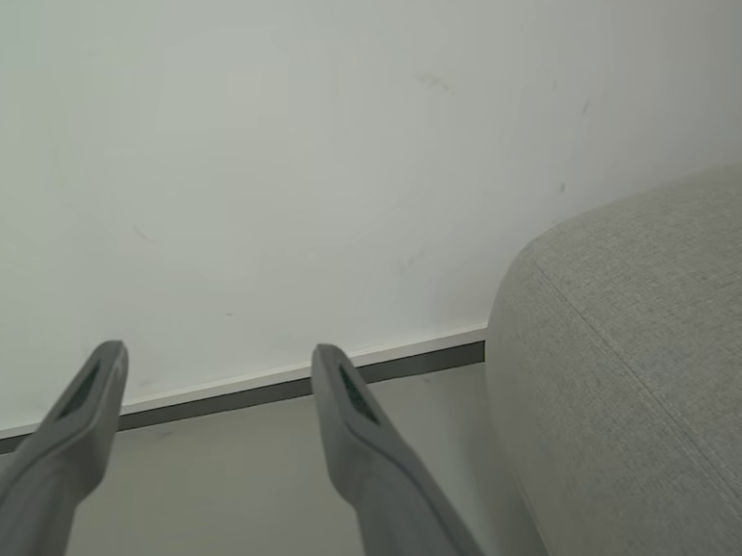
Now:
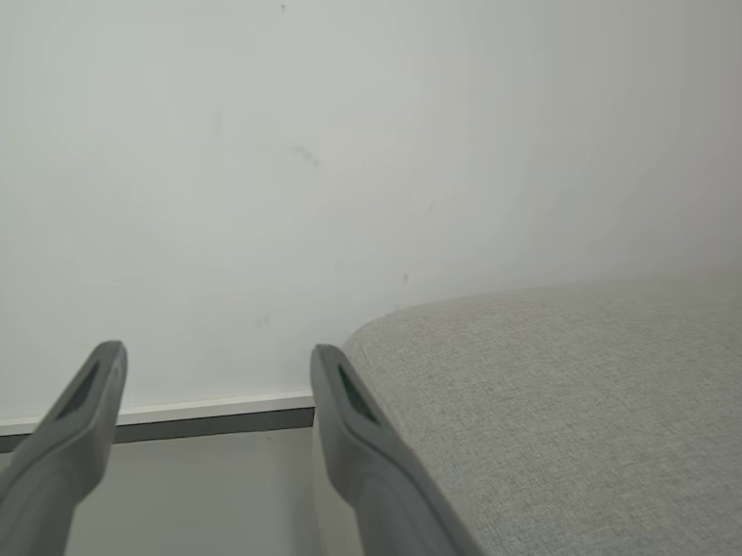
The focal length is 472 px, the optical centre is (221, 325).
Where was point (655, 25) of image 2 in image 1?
out of view
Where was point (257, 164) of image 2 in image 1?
[384, 97]
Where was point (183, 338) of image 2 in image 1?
[326, 291]
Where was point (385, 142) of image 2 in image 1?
[526, 39]
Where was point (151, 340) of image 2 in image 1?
[295, 297]
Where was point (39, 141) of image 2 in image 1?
[169, 125]
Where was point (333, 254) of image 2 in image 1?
[479, 175]
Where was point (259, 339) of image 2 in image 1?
[405, 279]
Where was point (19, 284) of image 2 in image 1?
[168, 264]
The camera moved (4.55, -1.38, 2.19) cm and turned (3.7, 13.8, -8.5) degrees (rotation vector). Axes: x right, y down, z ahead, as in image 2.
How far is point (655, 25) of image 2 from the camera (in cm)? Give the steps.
Same point in image 1: out of view, so can't triangulate
Estimated depth ≈ 49.6 cm
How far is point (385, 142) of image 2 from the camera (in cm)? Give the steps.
Same point in image 1: (526, 39)
Lens distortion: too large to triangulate
Estimated depth ≈ 57.2 cm
